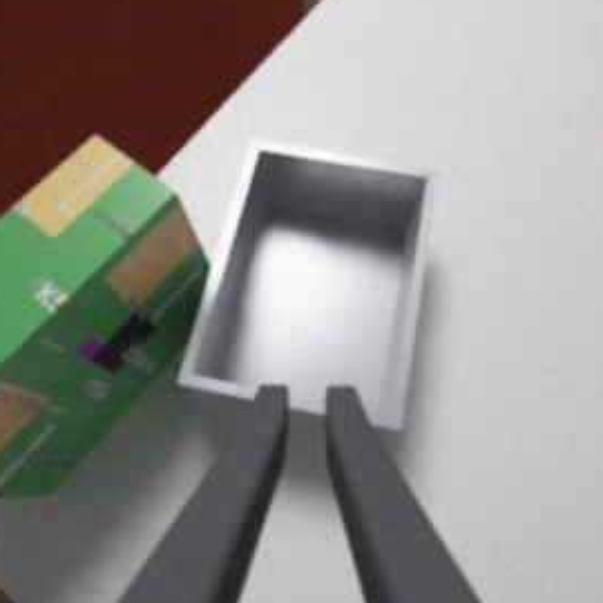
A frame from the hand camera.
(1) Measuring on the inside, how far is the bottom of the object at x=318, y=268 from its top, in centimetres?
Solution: 6.4
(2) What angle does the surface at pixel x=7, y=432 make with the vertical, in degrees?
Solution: 0
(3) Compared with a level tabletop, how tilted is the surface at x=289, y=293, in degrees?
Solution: 0
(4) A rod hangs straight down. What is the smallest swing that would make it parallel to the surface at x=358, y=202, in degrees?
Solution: 0
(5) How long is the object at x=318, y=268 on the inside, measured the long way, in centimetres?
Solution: 16.8
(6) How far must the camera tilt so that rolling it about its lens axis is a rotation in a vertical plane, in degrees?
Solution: 67
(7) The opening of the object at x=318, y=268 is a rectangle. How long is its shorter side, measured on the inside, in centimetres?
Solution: 12.0
